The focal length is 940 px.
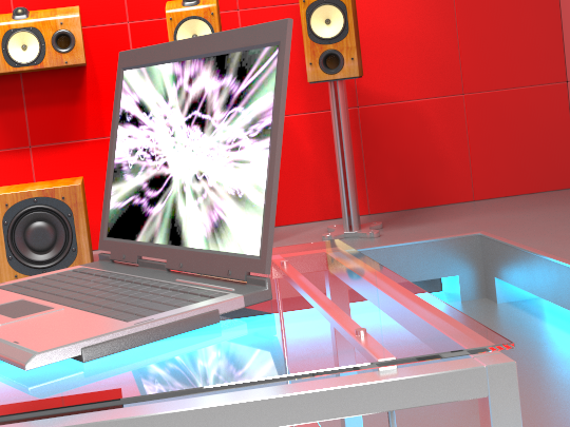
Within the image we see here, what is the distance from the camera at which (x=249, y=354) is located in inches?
31.0

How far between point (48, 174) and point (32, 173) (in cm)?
7

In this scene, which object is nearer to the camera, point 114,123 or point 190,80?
point 190,80

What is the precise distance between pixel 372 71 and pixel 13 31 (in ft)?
5.32

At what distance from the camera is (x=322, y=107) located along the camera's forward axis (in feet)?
14.1

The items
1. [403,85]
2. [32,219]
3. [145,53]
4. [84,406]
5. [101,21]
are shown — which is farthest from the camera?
[403,85]

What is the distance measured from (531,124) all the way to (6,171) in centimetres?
242

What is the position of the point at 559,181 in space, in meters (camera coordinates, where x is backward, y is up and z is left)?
(-4.55, 0.15, -1.28)

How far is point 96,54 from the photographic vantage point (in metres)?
4.07

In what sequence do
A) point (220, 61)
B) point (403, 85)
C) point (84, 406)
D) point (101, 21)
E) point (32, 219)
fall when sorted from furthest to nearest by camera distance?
point (403, 85), point (101, 21), point (32, 219), point (220, 61), point (84, 406)

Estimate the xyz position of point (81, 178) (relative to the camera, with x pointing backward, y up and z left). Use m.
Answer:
(-3.76, 0.14, 0.83)

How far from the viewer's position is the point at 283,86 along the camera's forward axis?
0.95 meters

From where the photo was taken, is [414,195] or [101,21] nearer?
[101,21]

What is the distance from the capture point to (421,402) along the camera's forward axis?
749 millimetres

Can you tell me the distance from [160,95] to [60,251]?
2.54m

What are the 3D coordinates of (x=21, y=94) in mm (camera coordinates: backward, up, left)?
(-4026, 525, 1162)

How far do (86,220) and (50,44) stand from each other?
2.63 feet

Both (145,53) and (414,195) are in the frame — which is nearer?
(145,53)

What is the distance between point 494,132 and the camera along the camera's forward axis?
4.46 m

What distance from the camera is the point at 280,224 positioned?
4.32 meters

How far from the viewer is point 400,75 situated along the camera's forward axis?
14.3 feet

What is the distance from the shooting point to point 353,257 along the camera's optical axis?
3.78ft

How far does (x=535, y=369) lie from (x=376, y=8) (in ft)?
6.66
